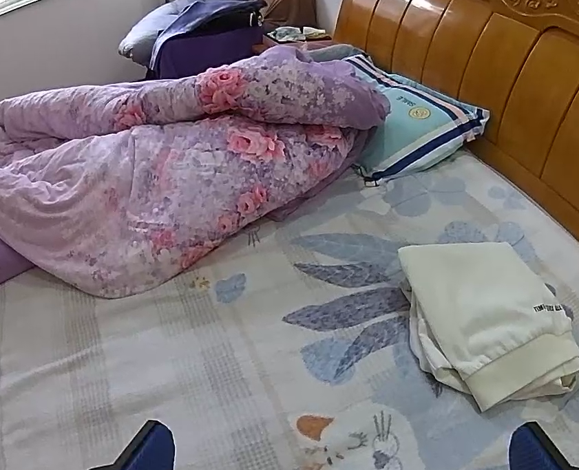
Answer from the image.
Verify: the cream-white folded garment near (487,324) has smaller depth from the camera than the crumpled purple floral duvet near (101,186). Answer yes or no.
Yes.
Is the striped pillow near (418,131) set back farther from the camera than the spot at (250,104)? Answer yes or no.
Yes.
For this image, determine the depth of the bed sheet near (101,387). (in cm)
60.9 centimeters.
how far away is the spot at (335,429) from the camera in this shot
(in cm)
55.6 centimeters.
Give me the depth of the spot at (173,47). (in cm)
195.9 centimeters.
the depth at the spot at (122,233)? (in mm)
802 millimeters.
